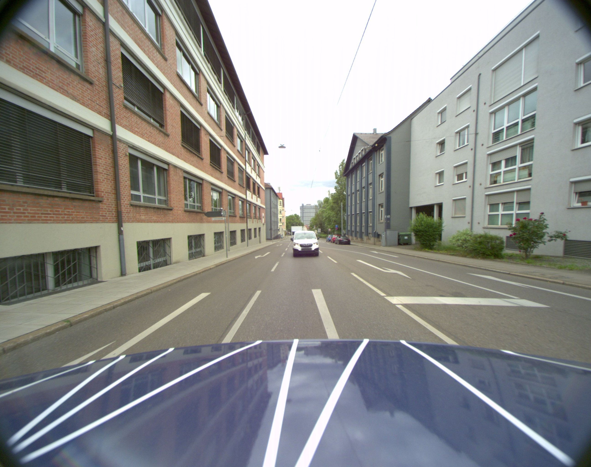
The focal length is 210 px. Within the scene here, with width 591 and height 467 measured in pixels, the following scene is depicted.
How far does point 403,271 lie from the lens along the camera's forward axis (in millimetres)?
9124

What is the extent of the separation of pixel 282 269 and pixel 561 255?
45.1 feet

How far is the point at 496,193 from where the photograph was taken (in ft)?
44.5

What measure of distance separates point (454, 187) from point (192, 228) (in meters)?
20.3

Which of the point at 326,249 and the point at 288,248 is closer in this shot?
the point at 326,249

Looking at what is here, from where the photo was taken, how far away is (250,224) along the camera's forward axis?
28650mm

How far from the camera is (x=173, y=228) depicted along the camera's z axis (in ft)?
35.4

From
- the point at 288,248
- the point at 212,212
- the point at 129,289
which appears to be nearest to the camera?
the point at 129,289

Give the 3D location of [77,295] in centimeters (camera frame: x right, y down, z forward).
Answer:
(-606, 164, 575)

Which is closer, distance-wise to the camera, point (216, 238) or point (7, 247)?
point (7, 247)

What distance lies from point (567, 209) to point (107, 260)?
64.8ft

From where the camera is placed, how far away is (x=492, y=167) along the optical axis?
46.2 ft

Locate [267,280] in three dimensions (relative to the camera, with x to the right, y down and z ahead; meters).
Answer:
(-1.09, 1.65, 7.70)

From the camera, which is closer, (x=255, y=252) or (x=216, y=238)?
(x=216, y=238)

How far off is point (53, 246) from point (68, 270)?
2.71 feet

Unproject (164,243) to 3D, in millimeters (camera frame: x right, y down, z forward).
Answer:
(-6645, 408, 10436)

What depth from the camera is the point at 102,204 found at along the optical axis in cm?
693

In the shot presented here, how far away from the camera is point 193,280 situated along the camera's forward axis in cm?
818

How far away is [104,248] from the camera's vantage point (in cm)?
691

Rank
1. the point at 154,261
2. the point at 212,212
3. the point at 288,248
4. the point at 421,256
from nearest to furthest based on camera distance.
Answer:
1. the point at 154,261
2. the point at 421,256
3. the point at 212,212
4. the point at 288,248

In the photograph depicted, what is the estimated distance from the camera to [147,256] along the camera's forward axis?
9.30m

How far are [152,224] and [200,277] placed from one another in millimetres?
3418

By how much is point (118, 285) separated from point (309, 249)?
32.5 feet
